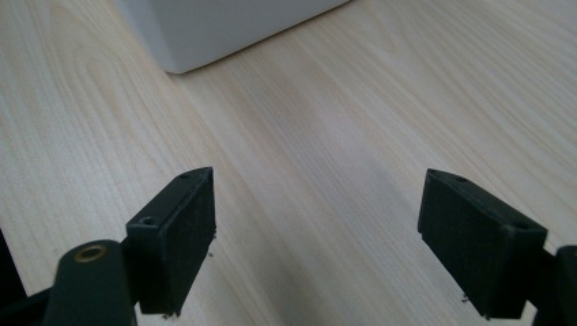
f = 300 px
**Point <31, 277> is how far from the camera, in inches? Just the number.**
5.2

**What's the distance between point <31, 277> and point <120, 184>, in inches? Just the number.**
2.1

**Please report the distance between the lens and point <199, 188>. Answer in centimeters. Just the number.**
8.6

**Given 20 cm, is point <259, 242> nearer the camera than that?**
Yes

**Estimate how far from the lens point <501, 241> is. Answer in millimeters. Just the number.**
69

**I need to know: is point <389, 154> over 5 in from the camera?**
Yes

